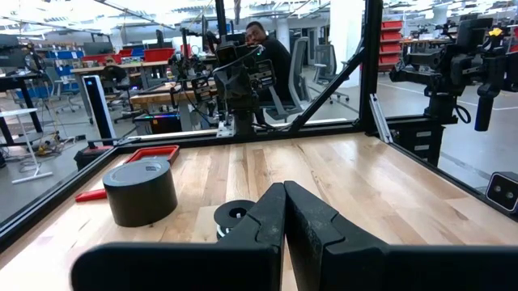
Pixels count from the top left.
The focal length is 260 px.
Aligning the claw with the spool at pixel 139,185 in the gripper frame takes 0.20 metres left and 0.14 metres down.
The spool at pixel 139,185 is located 0.35 metres from the end effector's fingertips.
